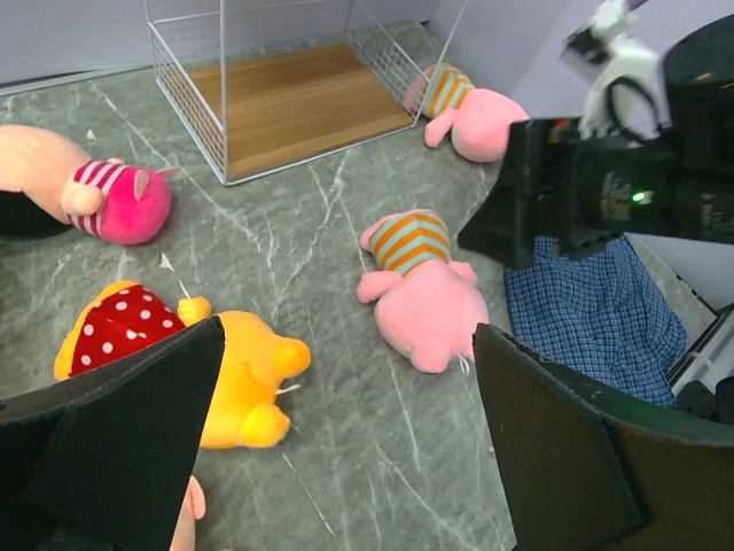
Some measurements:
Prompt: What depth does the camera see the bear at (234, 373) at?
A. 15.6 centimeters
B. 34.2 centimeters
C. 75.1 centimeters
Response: B. 34.2 centimeters

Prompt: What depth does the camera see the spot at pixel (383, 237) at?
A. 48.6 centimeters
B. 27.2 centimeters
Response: A. 48.6 centimeters

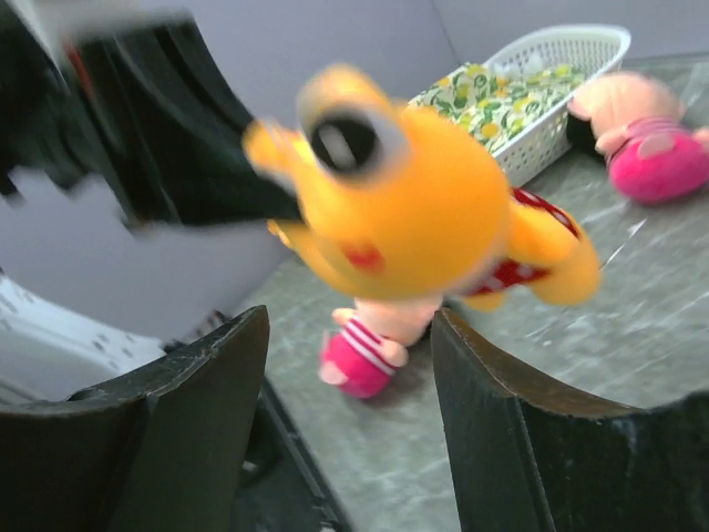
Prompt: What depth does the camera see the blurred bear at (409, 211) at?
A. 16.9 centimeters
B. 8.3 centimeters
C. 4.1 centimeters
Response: A. 16.9 centimeters

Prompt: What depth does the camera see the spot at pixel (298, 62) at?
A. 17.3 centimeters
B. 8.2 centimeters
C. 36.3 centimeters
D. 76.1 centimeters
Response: D. 76.1 centimeters

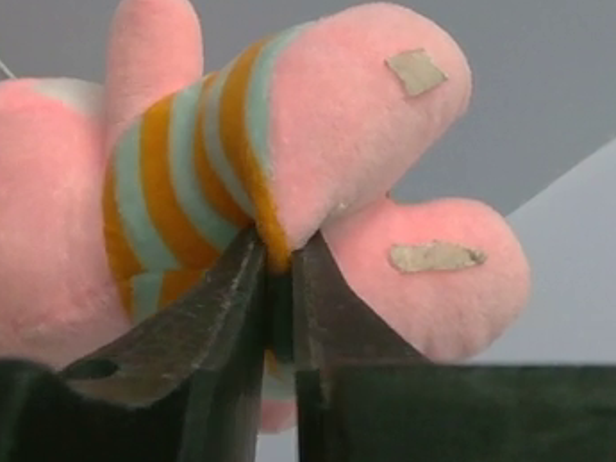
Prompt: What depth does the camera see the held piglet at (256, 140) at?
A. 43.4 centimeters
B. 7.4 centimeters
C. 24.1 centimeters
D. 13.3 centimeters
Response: D. 13.3 centimeters

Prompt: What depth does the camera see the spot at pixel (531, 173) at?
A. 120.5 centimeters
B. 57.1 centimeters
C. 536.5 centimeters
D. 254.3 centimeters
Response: B. 57.1 centimeters

